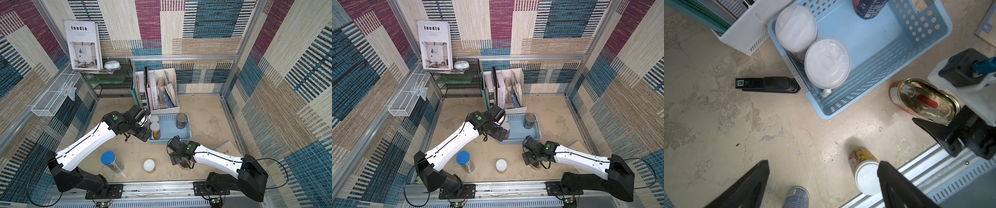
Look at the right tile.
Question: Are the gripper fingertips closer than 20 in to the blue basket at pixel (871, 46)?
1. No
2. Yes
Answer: 2.

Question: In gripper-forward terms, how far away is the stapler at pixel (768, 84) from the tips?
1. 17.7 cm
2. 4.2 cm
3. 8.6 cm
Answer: 1.

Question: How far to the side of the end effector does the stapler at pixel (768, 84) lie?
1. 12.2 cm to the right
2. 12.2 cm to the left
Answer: 2.

